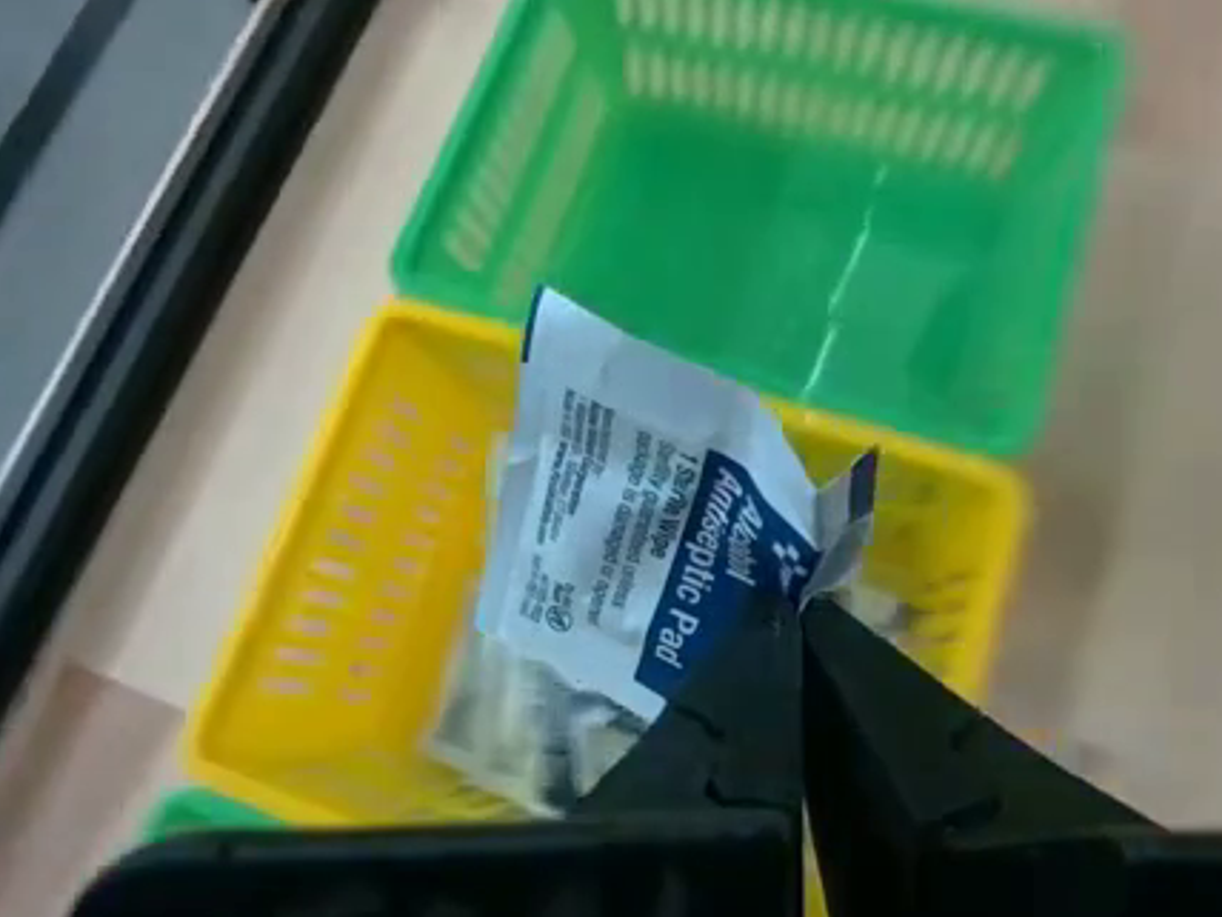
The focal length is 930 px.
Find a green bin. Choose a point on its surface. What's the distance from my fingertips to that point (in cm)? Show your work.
Where the fingertips would meet: at (807, 637), depth ≈ 11.0 cm
Green bin: at (775, 149), depth ≈ 28.1 cm
Ahead = object depth − fingertip depth = 28.1 − 11.0 = 17.1 cm
Right of the fingertips ≈ 0.6 cm
Down from the fingertips ≈ -11.8 cm
Distance = √(ahead² + right² + down²) = √(17.1² + 0.6² + (-11.8)²) = 20.8 cm
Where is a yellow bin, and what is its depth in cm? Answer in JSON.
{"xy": [309, 721], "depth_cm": 22.0}
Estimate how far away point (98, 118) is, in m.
1.17
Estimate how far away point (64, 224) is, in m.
1.13
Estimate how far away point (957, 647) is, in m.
0.18
